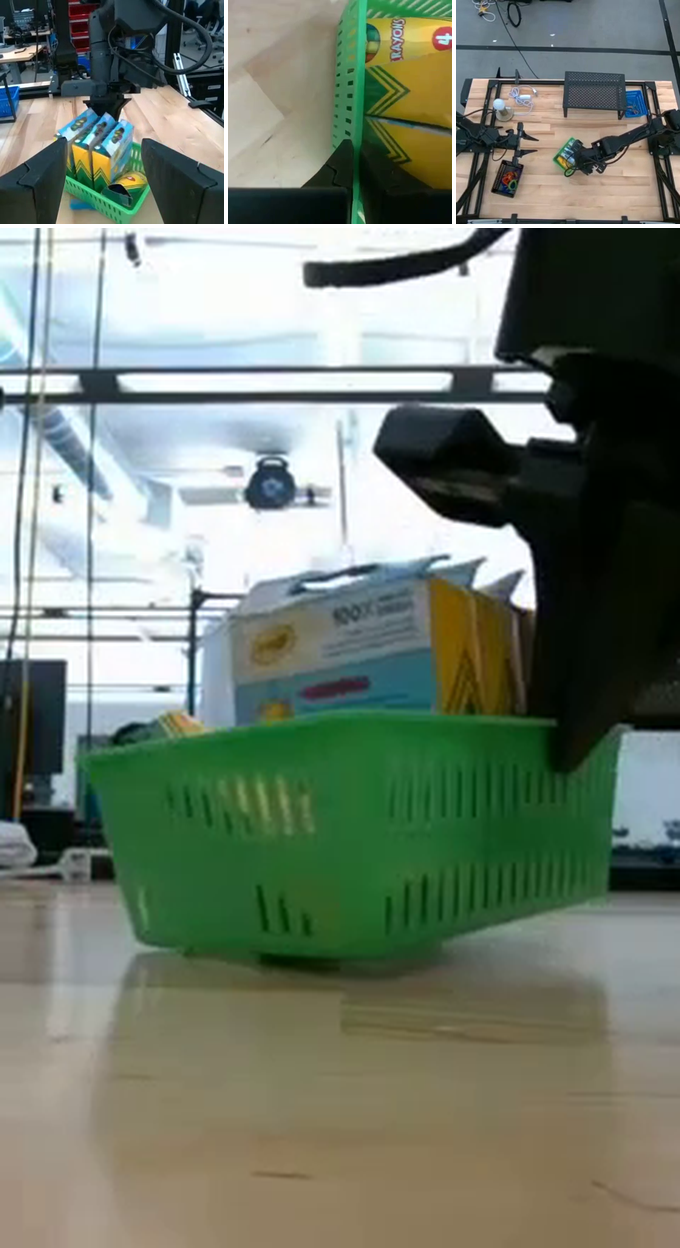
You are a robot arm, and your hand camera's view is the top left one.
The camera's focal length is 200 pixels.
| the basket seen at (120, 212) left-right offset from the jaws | right: 2.9 cm |
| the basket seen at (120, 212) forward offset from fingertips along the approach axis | 8.9 cm |
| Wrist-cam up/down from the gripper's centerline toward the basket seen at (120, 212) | down |
